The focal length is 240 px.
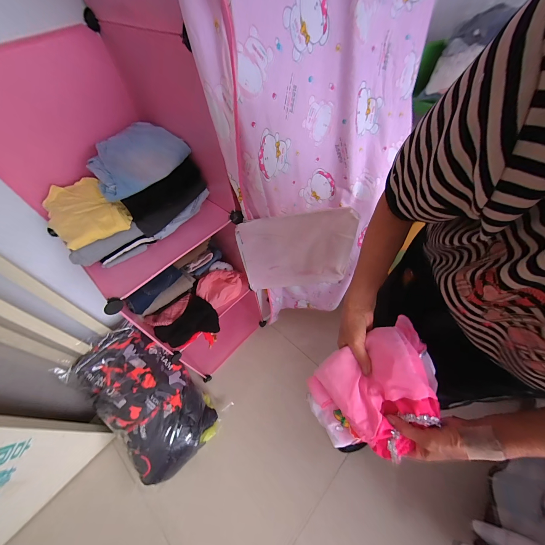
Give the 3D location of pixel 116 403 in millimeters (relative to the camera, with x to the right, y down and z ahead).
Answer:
(-520, 434, 813)

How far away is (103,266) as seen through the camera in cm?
57.8

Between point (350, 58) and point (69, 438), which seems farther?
point (69, 438)

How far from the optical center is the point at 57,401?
2.796 ft

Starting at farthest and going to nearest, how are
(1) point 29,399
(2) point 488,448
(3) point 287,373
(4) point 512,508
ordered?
(3) point 287,373
(1) point 29,399
(4) point 512,508
(2) point 488,448

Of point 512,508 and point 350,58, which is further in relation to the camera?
point 512,508

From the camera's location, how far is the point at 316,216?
65.7 centimetres

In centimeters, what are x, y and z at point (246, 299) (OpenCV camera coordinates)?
(-12.5, 13.1, 117.2)

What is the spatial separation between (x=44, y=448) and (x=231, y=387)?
0.647m

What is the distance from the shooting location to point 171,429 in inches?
33.49

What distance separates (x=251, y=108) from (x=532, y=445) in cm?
68.7

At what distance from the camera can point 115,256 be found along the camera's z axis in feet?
1.920

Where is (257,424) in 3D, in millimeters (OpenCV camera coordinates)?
(-66, 686, 1102)

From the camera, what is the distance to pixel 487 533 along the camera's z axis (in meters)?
0.627

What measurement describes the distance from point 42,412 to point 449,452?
113.5 cm

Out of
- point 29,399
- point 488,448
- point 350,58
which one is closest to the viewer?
point 488,448

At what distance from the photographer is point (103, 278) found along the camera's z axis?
56.6cm

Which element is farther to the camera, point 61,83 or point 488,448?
point 61,83

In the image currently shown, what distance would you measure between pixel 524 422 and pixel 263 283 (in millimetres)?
707

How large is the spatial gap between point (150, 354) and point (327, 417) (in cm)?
74.3

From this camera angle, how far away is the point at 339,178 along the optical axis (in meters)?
0.729

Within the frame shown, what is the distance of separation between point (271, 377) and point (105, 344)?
0.744m

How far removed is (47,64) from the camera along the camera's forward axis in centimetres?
54.5
